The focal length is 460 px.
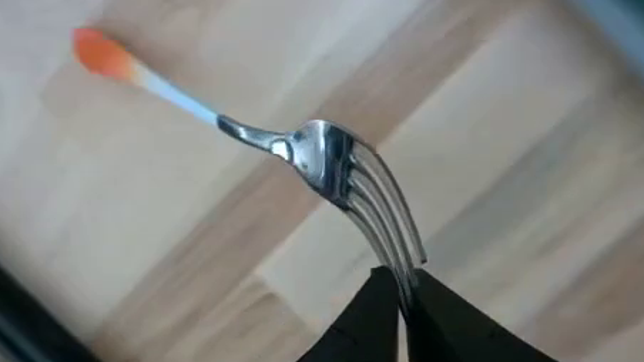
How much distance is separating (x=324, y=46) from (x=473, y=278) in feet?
0.392

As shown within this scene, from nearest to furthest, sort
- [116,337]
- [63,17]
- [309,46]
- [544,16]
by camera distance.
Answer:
[544,16], [309,46], [63,17], [116,337]

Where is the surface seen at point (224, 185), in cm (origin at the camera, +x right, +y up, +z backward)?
(-4.5, -0.3, -22.0)

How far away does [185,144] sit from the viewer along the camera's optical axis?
221 millimetres

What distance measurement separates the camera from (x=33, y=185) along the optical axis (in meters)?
0.245

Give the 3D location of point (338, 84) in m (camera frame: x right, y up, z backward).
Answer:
(0.007, 0.041, -0.199)

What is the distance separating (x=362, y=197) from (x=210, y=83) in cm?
11.4

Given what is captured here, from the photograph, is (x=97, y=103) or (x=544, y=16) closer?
(x=544, y=16)

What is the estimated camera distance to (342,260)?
0.212 meters

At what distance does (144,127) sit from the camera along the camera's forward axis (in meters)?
0.224

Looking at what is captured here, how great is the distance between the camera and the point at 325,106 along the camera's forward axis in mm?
202

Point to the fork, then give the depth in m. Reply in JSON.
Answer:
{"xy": [322, 158], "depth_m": 0.132}

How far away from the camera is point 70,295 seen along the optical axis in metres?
0.252

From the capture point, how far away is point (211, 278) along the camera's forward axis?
0.230 meters

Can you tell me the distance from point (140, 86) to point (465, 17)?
5.76 inches

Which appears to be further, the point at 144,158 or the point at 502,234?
the point at 144,158

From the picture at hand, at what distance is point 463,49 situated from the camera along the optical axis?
0.184 metres

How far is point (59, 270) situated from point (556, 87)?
25.6 cm
